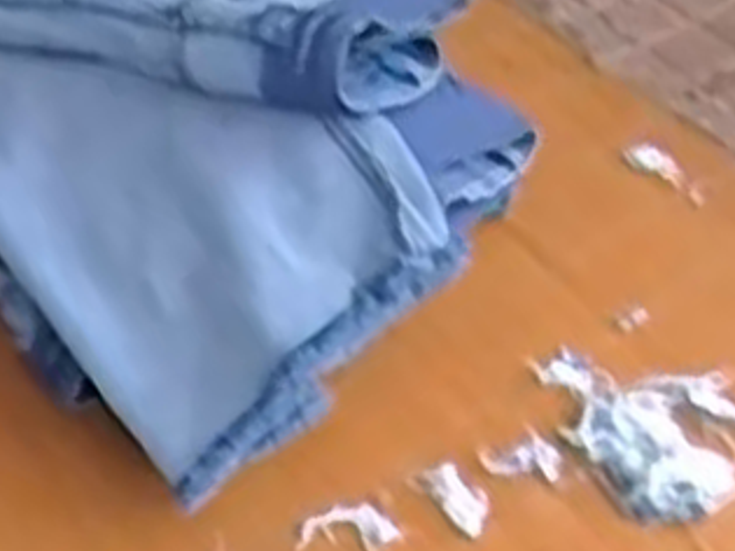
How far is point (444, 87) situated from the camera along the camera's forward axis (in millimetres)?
1022

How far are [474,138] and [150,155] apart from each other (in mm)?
228

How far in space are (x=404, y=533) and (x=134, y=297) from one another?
7.57 inches

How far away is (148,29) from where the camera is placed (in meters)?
0.909

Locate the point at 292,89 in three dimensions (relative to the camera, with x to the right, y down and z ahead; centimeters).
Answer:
(-4.1, -10.1, 86.7)

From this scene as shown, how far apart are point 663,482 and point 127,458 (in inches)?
11.40

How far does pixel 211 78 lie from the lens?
2.968 ft

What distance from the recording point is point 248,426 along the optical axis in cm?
82.6

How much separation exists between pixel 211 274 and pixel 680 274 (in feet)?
1.039

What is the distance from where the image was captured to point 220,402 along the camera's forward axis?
2.731 feet

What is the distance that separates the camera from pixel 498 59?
1210mm

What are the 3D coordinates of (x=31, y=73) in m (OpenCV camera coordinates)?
(-0.201, -0.121, 0.932)

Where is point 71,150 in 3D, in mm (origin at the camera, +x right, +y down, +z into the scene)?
(-171, -72, 906)

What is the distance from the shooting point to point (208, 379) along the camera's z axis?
2.761 feet

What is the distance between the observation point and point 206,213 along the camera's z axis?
883 mm

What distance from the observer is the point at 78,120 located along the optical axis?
0.914 meters
